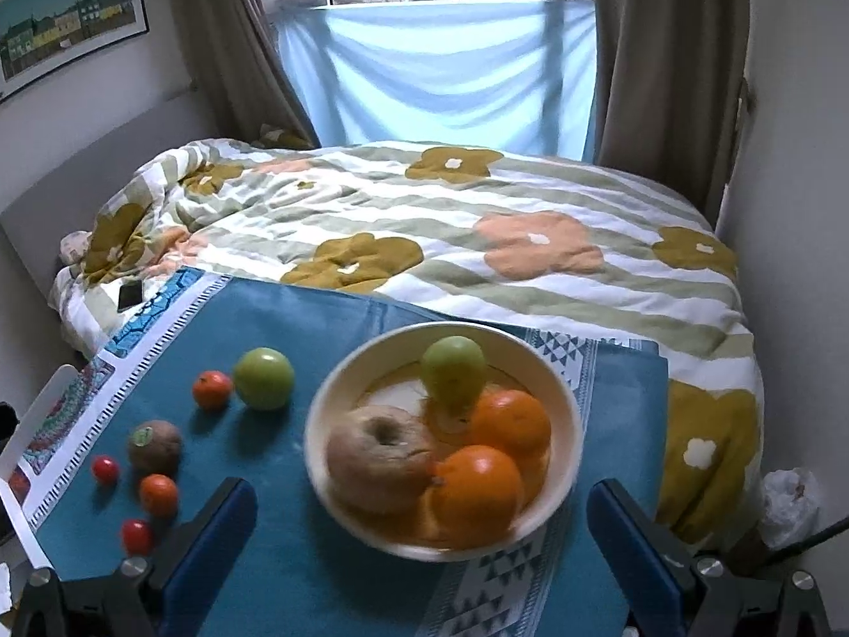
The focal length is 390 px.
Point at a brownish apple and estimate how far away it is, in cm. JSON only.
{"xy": [381, 458], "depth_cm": 22.2}
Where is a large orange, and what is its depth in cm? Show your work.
Pixel: (475, 492)
Edge pixels: (435, 517), (519, 474)
Apparent size = sqrt((519 - 435)**2 + (517 - 474)**2) = 94 px
True size ~ 5.4 cm
Distance = focal length * true size / apparent size = 390 * 5.4 / 94 = 22.4 cm
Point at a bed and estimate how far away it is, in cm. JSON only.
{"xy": [482, 253], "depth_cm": 76.5}
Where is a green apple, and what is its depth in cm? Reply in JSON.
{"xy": [454, 369], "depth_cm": 28.6}
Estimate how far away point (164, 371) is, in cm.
38.0
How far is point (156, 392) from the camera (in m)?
0.361
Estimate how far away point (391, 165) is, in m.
1.109
